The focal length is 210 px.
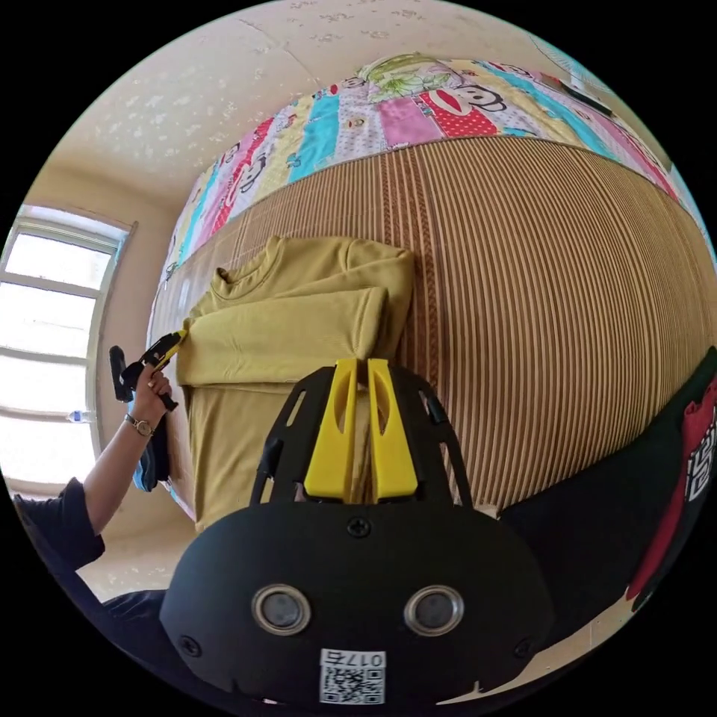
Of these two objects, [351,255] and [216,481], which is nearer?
[351,255]

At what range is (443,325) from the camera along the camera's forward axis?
0.656ft

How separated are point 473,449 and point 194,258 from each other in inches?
32.33

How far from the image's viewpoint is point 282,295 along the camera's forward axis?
0.864ft

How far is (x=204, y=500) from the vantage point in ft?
1.083

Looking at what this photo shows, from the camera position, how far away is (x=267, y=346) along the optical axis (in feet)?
0.808

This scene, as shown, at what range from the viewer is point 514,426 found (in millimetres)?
162

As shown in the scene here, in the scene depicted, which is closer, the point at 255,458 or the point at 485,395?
the point at 485,395

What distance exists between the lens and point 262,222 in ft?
1.106

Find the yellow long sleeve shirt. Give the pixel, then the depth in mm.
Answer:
(291, 321), 223 mm

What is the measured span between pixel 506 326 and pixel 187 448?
711 millimetres

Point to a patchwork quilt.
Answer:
[418, 112]

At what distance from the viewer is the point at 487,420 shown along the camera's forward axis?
175mm

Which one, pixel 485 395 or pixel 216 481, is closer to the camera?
pixel 485 395

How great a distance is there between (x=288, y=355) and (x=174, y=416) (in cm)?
56.4

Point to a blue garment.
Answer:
(155, 467)

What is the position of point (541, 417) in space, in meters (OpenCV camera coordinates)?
(0.177, 0.049, 0.151)

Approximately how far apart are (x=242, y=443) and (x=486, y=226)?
1.482 feet

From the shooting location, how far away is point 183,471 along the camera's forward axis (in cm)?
45.8

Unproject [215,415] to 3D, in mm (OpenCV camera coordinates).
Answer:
(-263, 91, 328)

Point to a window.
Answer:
(45, 336)
